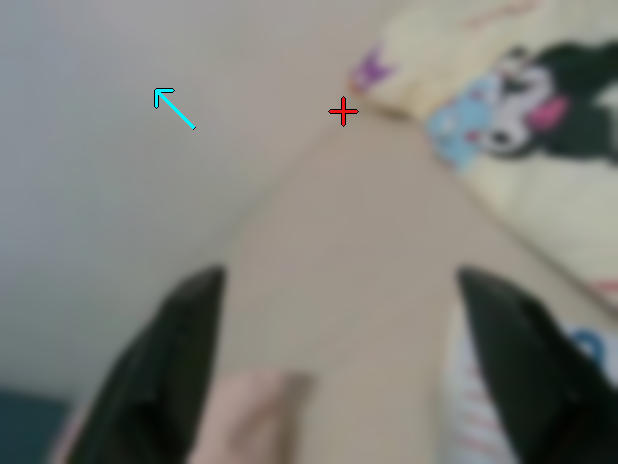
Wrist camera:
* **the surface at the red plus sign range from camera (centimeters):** 85.0
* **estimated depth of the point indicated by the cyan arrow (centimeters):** 77.6
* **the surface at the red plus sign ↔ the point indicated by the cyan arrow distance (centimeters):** 38.3
